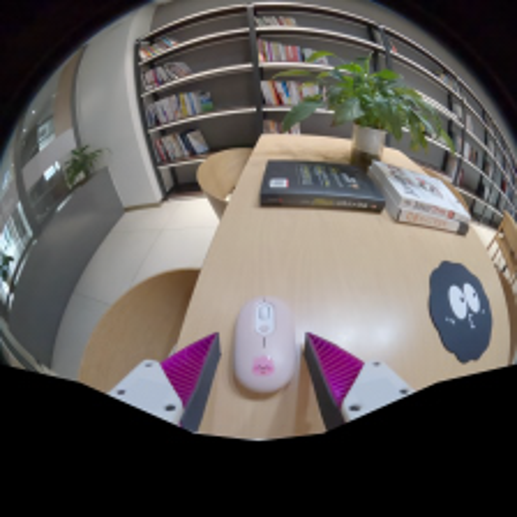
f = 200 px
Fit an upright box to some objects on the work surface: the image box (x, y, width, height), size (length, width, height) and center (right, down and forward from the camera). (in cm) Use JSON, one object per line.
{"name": "pink computer mouse", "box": [233, 298, 65, 94], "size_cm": [9.8, 5.7, 3.6], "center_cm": [0.6, 8.3, 18.6]}

